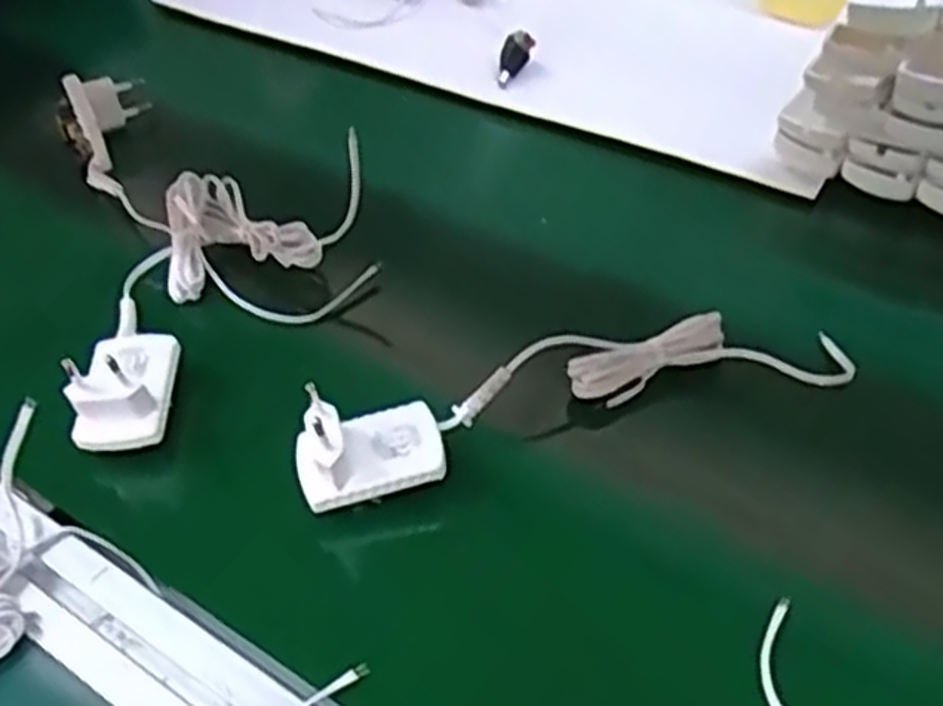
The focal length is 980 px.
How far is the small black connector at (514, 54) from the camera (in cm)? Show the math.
Endpoints: (525, 30), (501, 87)
Real span ≈ 3.9 cm
Apparent span = sqrt((525 - 501)^2 + (87 - 30)^2) = 62 px
Depth = focal length * real span / apparent span = 980 * 3.9 / 62 = 61.6 cm
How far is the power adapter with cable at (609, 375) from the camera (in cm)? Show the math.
Endpoints: (296, 460), (825, 333)
Real span ≈ 23.5 cm
Apparent span = sqrt((825 - 296)^2 + (460 - 333)^2) = 544 px
Depth = focal length * real span / apparent span = 980 * 23.5 / 544 = 42.3 cm
